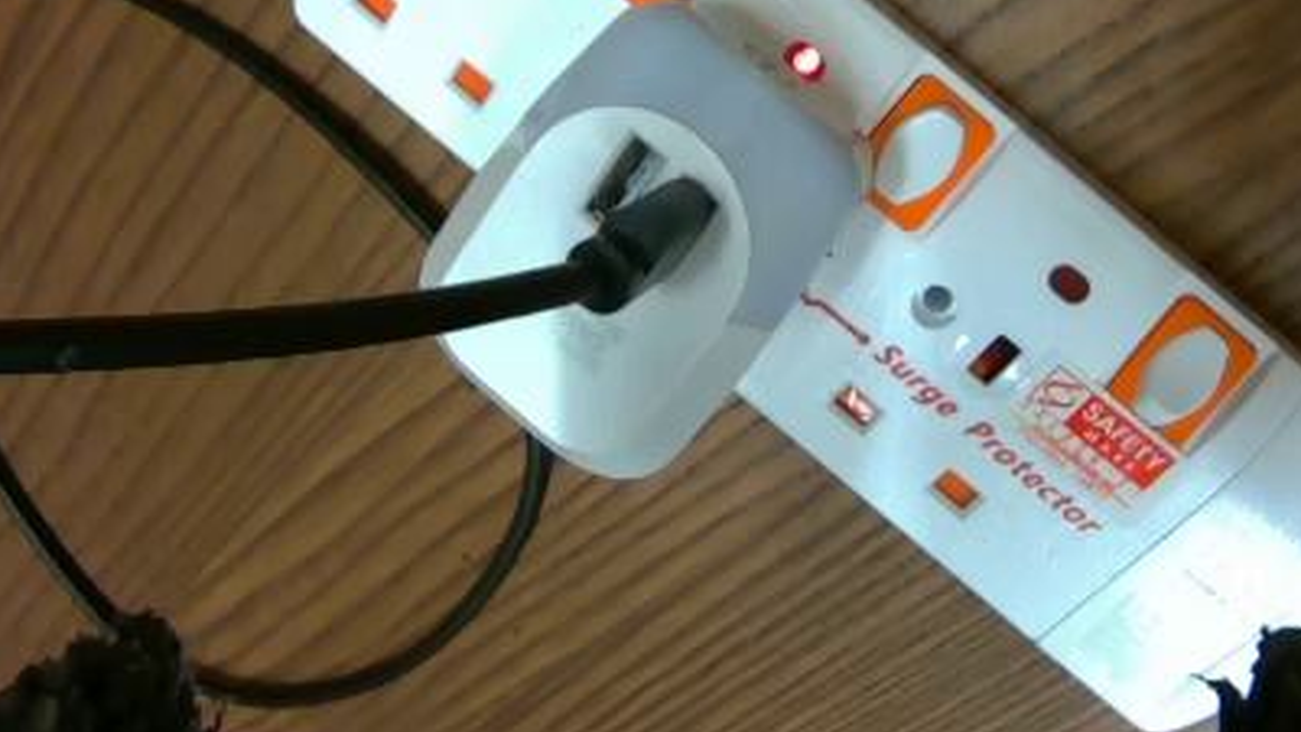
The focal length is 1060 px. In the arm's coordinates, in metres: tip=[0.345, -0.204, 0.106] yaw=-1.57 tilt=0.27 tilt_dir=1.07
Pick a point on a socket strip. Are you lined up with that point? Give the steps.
Socket strip: at (1019, 375)
Going straight down, the gripper lands at: (864, 349)
Offset right in the picture ~ 0.025 m
Offset up in the picture ~ -0.002 m
Picture right, in the arm's axes = (cos(yaw), sin(yaw)) = (cos(-1.57), sin(-1.57)) = (0.001, -1.000)
Picture up, in the arm's axes = (-sin(yaw), cos(yaw)) = (1.000, 0.001)
Move = offset right * picture right + offset up * picture up = 0.025 * (0.001, -1.000) + (-0.002) * (1.000, 0.001) = (-0.002, -0.025) m
Target = tip + move = (0.345, -0.204) + (-0.002, -0.025) = (0.343, -0.229) m
Length of the move = sqrt((-0.002)**2 + (-0.025)**2) = 0.025 m
Lined up (within 0.02 m)? 0.025 >= 0.02, so no
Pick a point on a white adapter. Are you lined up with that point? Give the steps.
White adapter: at (658, 112)
Going straight down, the gripper lands at: (864, 349)
Offset right in the picture ~ -0.025 m
Offset up in the picture ~ 0.042 m
Picture right, in the arm's axes = (cos(yaw), sin(yaw)) = (cos(-1.57), sin(-1.57)) = (0.001, -1.000)
Picture up, in the arm's axes = (-sin(yaw), cos(yaw)) = (1.000, 0.001)
Move = offset right * picture right + offset up * picture up = -0.025 * (0.001, -1.000) + 0.042 * (1.000, 0.001) = (0.042, 0.025) m
Target = tip + move = (0.345, -0.204) + (0.042, 0.025) = (0.387, -0.179) m
Length of the move = sqrt(0.042**2 + 0.025**2) = 0.049 m
Lined up (within 0.02 m)? 0.049 >= 0.02, so no
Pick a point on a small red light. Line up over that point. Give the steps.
Small red light: at (818, 63)
Going straight down, the gripper lands at: (864, 349)
Offset right in the picture ~ -0.010 m
Offset up in the picture ~ 0.046 m
Picture right, in the arm's axes = (cos(yaw), sin(yaw)) = (cos(-1.57), sin(-1.57)) = (0.001, -1.000)
Picture up, in the arm's axes = (-sin(yaw), cos(yaw)) = (1.000, 0.001)
Move = offset right * picture right + offset up * picture up = -0.010 * (0.001, -1.000) + 0.046 * (1.000, 0.001) = (0.046, 0.010) m
Target = tip + move = (0.345, -0.204) + (0.046, 0.010) = (0.391, -0.194) m
Length of the move = sqrt(0.046**2 + 0.010**2) = 0.047 m
Lined up before moving (within 0.02 m)? 0.047 >= 0.02, so no
